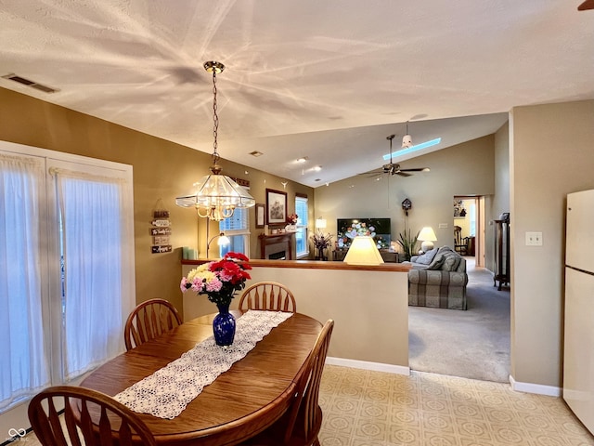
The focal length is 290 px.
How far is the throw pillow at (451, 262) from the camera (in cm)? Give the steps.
Edge pixels: (443, 262), (460, 262)
Actual size: about 27.3 cm
Size in pixels = 460 - 443 = 17 px
Depth = focal length * actual size / size in pixels = 290 * 27.3 / 17 = 465.7 cm
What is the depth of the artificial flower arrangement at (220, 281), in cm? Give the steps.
Edge pixels: (181, 290), (249, 259)
Actual size: about 40.6 cm
Size in pixels = sqrt((249 - 181)^2 + (290 - 259)^2) = 75 px
Depth = focal length * actual size / size in pixels = 290 * 40.6 / 75 = 157.0 cm
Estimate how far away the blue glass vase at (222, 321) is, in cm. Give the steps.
Edge pixels: (224, 303), (224, 346)
Actual size: about 24.6 cm
Size in pixels = 346 - 303 = 43 px
Depth = focal length * actual size / size in pixels = 290 * 24.6 / 43 = 165.9 cm
